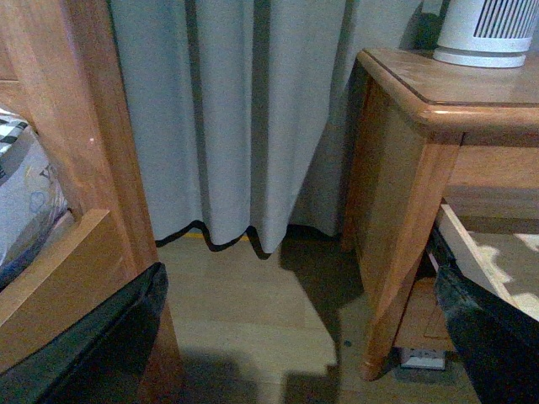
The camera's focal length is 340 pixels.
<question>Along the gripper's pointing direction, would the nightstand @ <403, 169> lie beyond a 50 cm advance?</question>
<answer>No</answer>
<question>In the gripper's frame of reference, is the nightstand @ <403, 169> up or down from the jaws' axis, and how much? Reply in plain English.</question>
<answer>It's 9.9 cm down.</answer>
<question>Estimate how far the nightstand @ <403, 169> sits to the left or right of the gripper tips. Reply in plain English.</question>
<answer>15.9 cm to the right or so.</answer>
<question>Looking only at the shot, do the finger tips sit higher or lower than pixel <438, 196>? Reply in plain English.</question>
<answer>The finger tips are lower in the shot.</answer>
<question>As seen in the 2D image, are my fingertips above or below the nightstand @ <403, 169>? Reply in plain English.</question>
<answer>The fingertips appear below the nightstand @ <403, 169> in the 2D image.</answer>
